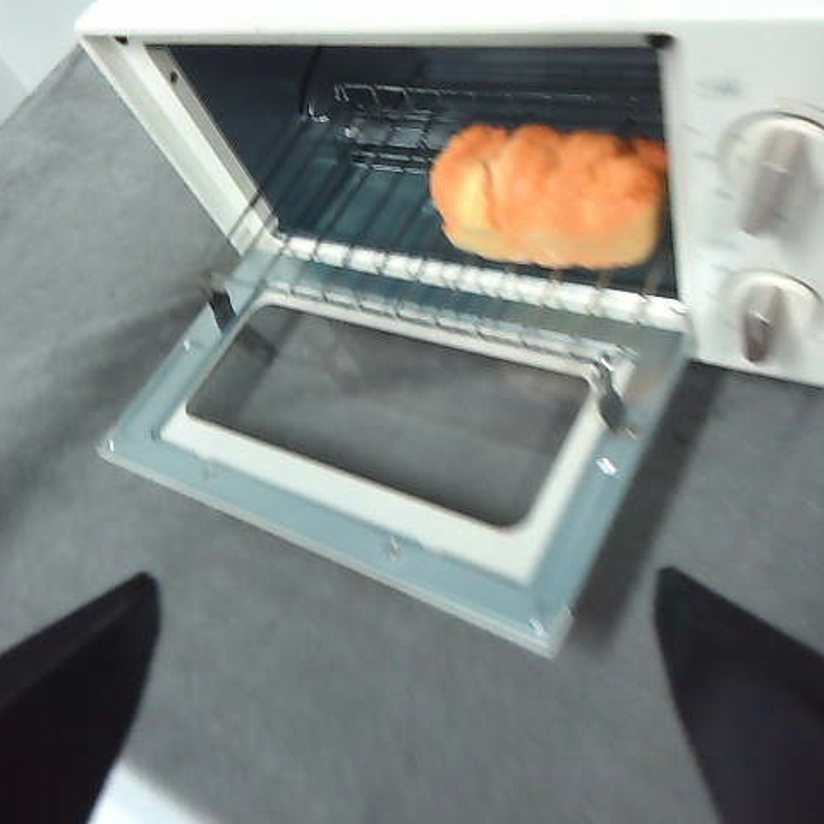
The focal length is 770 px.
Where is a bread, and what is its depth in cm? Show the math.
Pixel: (545, 196)
Edge pixels: (537, 263), (554, 129)
Apparent span = √((554 - 537)² + (263 - 129)²) = 135 px
True span ≈ 6.0 cm
Depth = focal length · true span / apparent span = 770 · 6.0 / 135 = 34.2 cm
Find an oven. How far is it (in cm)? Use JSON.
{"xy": [433, 412], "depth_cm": 43.9}
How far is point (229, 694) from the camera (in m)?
0.385
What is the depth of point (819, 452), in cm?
35.2
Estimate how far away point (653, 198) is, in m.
0.310
